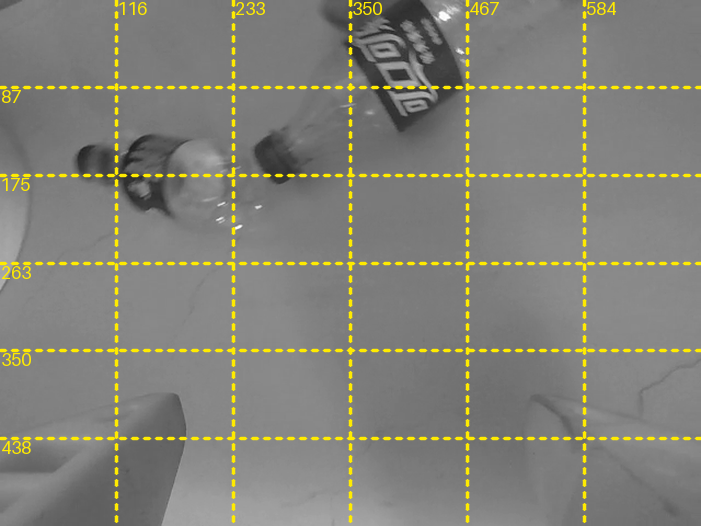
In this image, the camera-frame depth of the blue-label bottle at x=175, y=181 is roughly 27.2 centimeters.
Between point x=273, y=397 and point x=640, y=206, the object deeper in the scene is point x=273, y=397.
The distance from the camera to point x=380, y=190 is 28.0 centimeters.
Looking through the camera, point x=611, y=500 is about 6.4 centimeters away.
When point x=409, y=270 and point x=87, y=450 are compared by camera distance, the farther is point x=409, y=270.
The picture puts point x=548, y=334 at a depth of 23.3 centimeters.
